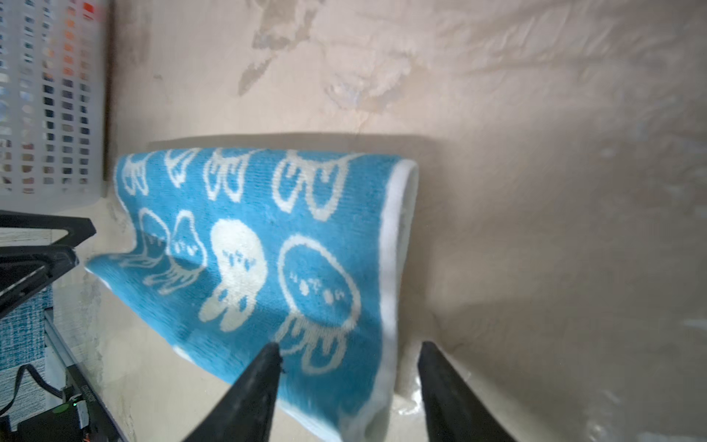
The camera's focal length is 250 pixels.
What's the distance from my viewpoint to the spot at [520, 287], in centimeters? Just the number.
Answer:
9.0
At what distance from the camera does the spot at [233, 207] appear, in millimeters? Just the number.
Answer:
138
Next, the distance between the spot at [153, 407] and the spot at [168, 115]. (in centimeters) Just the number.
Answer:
27.5
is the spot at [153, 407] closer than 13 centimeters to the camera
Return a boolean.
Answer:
false
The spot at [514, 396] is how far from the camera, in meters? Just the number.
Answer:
0.092
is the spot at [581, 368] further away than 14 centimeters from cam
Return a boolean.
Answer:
false
